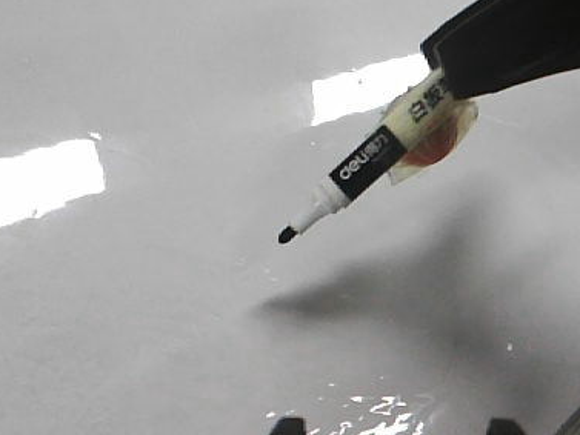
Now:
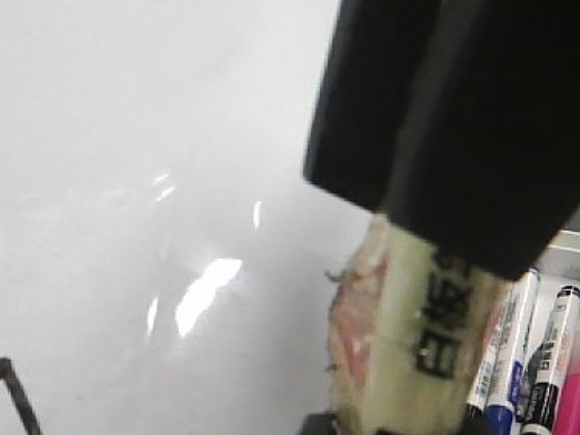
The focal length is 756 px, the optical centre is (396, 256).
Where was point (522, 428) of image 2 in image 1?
out of view
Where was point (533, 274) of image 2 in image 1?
out of view
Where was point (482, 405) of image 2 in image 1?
out of view
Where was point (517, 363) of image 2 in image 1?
out of view
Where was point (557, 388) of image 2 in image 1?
out of view
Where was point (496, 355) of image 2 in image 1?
out of view
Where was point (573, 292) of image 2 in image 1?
out of view
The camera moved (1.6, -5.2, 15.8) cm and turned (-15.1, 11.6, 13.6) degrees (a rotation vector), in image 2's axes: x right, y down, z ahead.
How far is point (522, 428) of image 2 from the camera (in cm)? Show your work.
Same point in image 1: out of view, so can't triangulate
Estimated depth: about 38.7 cm
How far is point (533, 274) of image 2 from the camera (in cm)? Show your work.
Same point in image 1: out of view, so can't triangulate
Estimated depth: about 47.6 cm
